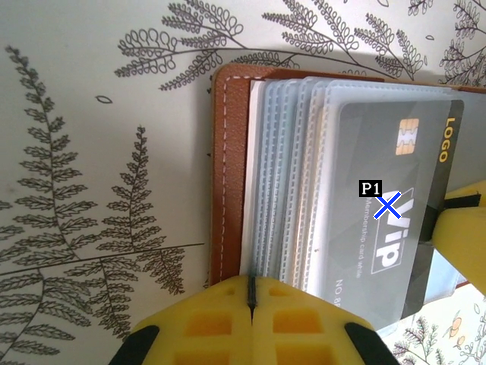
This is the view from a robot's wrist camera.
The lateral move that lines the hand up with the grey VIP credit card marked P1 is 0.045 m to the right.
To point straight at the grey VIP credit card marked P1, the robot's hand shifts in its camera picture up.
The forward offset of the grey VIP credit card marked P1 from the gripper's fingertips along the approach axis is 0.016 m.
